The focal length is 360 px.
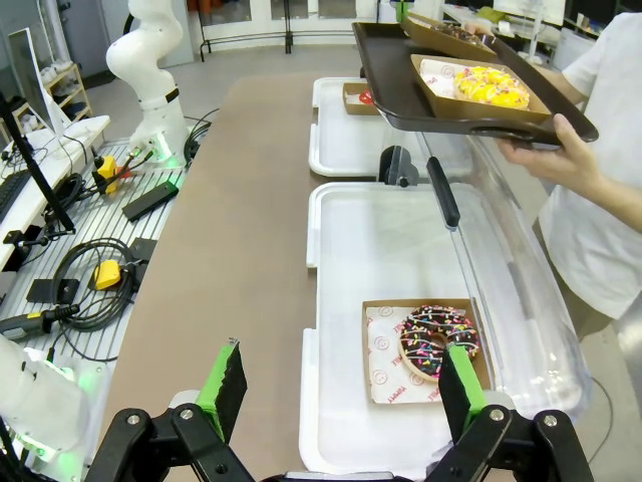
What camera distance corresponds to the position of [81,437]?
45.4 centimetres

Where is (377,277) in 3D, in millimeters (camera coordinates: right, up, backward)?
(77, -39, -496)

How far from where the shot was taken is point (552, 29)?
6.999ft

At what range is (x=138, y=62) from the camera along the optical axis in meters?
0.72

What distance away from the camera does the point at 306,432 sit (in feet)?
1.12

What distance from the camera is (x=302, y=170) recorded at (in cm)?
68.0

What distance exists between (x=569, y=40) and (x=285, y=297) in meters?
3.08

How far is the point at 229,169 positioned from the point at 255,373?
43.0cm

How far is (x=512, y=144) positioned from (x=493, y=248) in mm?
135

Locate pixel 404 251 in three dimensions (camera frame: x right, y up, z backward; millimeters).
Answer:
(122, -3, -527)

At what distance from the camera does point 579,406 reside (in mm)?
232

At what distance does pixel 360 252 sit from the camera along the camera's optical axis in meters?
0.53

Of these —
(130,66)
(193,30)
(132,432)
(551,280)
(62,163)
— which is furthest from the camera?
(193,30)

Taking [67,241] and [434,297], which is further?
[67,241]

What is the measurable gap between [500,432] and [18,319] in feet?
2.77

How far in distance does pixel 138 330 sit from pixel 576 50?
10.721 feet

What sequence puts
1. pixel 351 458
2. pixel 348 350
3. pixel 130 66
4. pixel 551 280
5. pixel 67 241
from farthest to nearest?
1. pixel 67 241
2. pixel 130 66
3. pixel 348 350
4. pixel 351 458
5. pixel 551 280

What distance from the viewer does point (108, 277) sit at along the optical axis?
2.143ft

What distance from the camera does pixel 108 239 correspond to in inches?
28.67

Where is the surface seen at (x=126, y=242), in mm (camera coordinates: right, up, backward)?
(-458, 17, -768)

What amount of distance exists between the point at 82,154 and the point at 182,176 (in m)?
0.42

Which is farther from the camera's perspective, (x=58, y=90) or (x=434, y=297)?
(x=58, y=90)

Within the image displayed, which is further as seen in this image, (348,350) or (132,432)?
(348,350)
